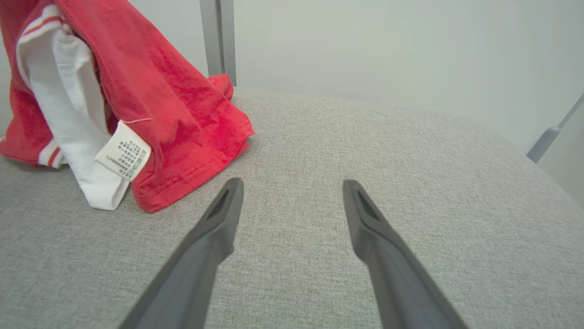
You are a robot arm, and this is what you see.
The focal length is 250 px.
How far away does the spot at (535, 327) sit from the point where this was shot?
About 158 mm from the camera.

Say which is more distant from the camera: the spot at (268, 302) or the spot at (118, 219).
It would be the spot at (118, 219).

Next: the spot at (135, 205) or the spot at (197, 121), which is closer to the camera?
That would be the spot at (135, 205).

